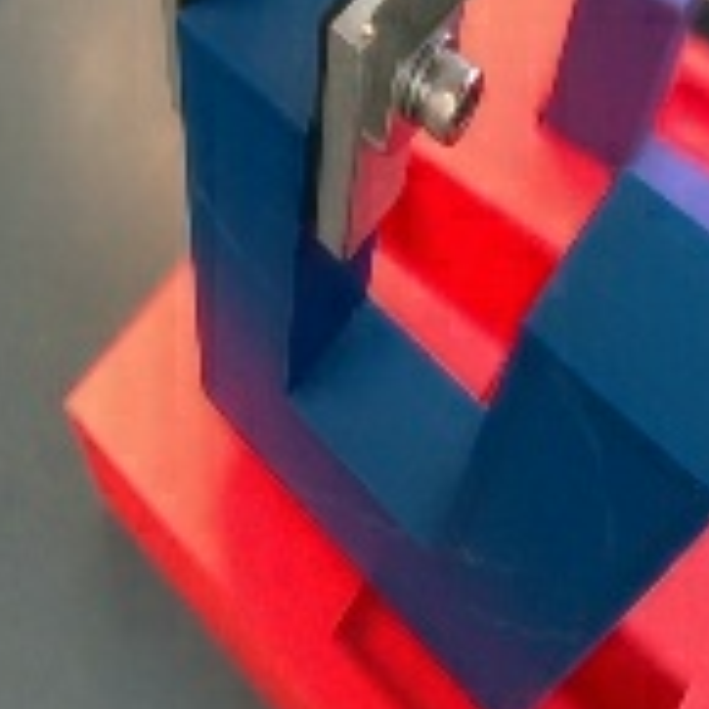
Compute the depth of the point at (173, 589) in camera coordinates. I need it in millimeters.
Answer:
Approximately 258mm.
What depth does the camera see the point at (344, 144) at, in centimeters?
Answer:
The point at (344, 144) sits about 12.2cm away.
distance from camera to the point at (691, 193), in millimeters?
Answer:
Somewhere near 282mm.
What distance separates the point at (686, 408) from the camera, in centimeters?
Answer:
About 10.8cm from the camera.
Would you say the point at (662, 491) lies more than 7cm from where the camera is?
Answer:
Yes
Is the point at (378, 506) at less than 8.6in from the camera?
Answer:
Yes
